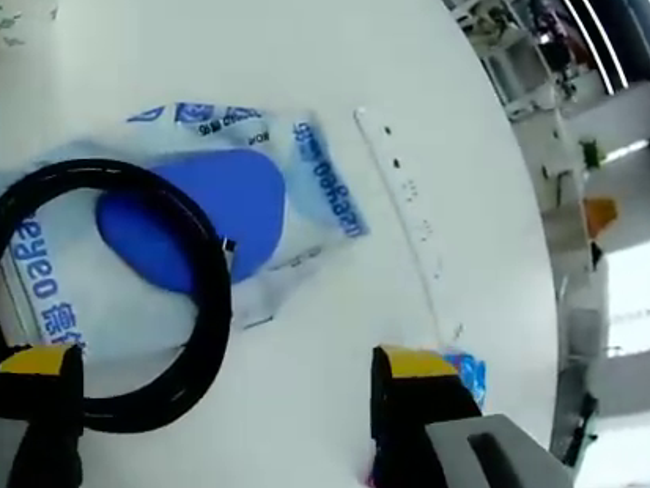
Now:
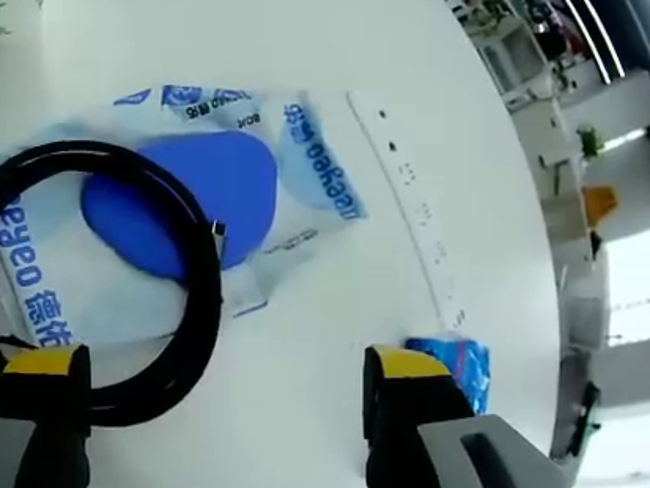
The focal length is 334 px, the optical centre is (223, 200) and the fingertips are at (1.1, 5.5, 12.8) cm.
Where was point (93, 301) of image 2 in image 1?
[108, 313]
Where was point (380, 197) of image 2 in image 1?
[383, 214]
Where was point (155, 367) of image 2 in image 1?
[165, 377]
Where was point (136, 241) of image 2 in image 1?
[149, 256]
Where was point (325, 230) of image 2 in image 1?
[329, 247]
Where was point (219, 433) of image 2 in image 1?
[224, 441]
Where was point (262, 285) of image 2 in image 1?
[268, 300]
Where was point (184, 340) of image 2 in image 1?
[194, 351]
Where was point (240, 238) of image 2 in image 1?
[248, 255]
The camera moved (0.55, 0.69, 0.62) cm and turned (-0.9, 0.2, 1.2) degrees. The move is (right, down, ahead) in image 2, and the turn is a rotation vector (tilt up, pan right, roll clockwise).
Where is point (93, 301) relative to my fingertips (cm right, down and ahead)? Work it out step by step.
Match in image 1: (108, 313)
Lens distortion: too large to triangulate
Depth ≈ 14.6 cm
Right of the camera ≈ -6.2 cm
Down from the camera ≈ 4.8 cm
From the fingertips = (right, down, depth) - fingertips = (-6.2, 4.8, 14.6) - (1.1, 5.5, 12.8) = (-7.3, -0.7, 1.8) cm
If I closed now, would that point be between the fingertips? no
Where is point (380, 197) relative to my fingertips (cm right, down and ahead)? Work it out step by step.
Match in image 1: (383, 214)
Lens distortion: too large to triangulate
Depth ≈ 26.1 cm
Right of the camera ≈ 13.2 cm
Down from the camera ≈ -0.3 cm
From the fingertips = (right, down, depth) - fingertips = (13.2, -0.3, 26.1) - (1.1, 5.5, 12.8) = (12.1, -5.8, 13.3) cm
If I closed now, would that point be between the fingertips? no
